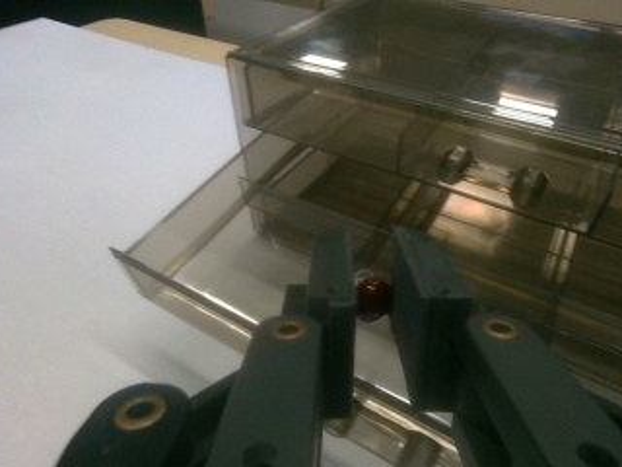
Q1. Where along the depth axis is point column 413, row 92, counting from the camera? Reply in plain English.
A1. I'd estimate 14.9 centimetres.

Q2. From the camera, how far is the small dark-red bead near column 372, row 294? Reply in plain English.
A2. It's roughly 9.8 centimetres from the lens.

Q3. What's the distance from my viewpoint to point column 572, row 115? Reply in plain English.
A3. Approximately 13.4 centimetres.

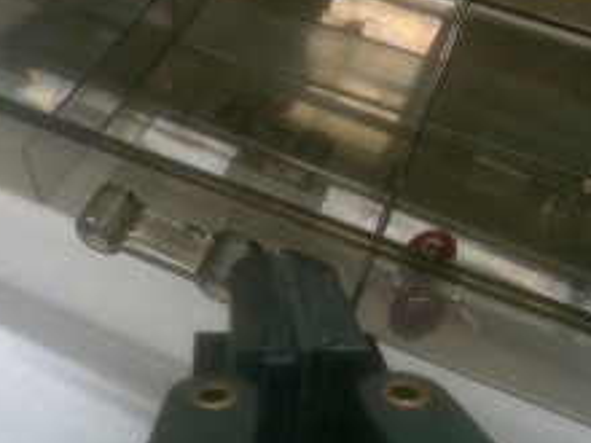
Q4. Where along the depth axis is point column 33, row 173, counting from the camera? Reply in plain English.
A4. I'd estimate 11.2 centimetres.

Q5. From the camera, how far is point column 428, row 441? Reply in plain English.
A5. It's roughly 6.2 centimetres from the lens.

Q6. What's the distance from my viewpoint to point column 4, row 178? Reply in plain English.
A6. Approximately 12.1 centimetres.

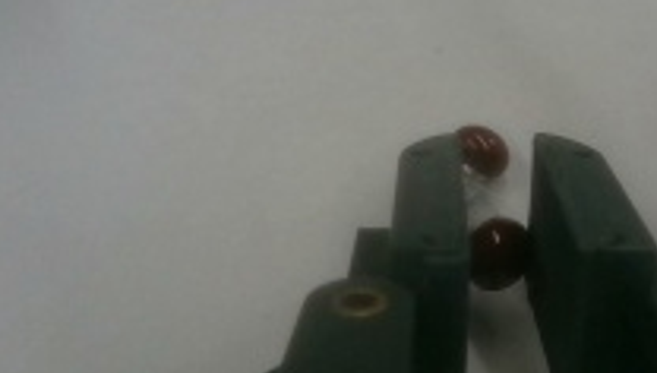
Q7. Where along the depth axis is the dark red bead near column 497, row 251, counting from the camera? Reply in plain English.
A7. I'd estimate 9.0 centimetres.

Q8. From the camera, how far is point column 367, row 80? Reply in plain English.
A8. It's roughly 14.2 centimetres from the lens.

Q9. What's the distance from my viewpoint to point column 450, row 336? Reply in plain English.
A9. Approximately 7.0 centimetres.

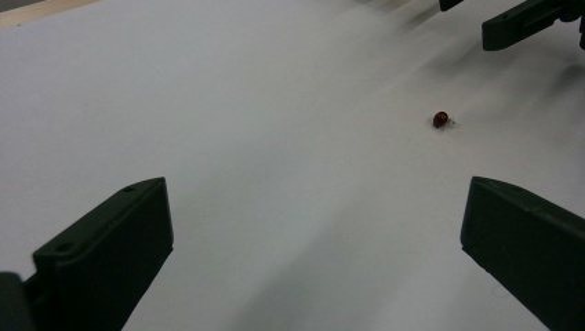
Q10. Where along the depth axis is point column 458, row 264, counting from the camera? Reply in plain English.
A10. I'd estimate 15.8 centimetres.

Q11. From the camera, how far is the single small dark-red bead near column 442, row 119? Reply in plain English.
A11. It's roughly 21.9 centimetres from the lens.

Q12. What's the distance from my viewpoint to point column 494, row 117? Reply in plain English.
A12. Approximately 23.1 centimetres.

